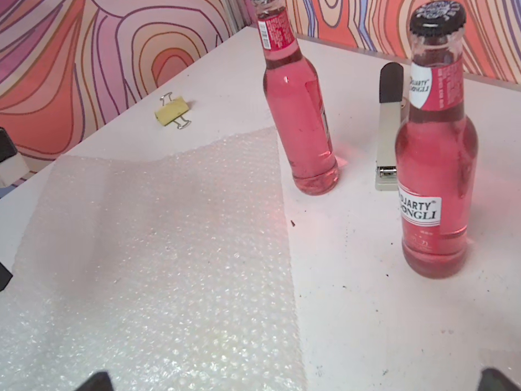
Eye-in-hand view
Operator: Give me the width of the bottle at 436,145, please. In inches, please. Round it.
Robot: 2 inches
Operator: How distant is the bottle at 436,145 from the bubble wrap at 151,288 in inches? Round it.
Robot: 12 inches
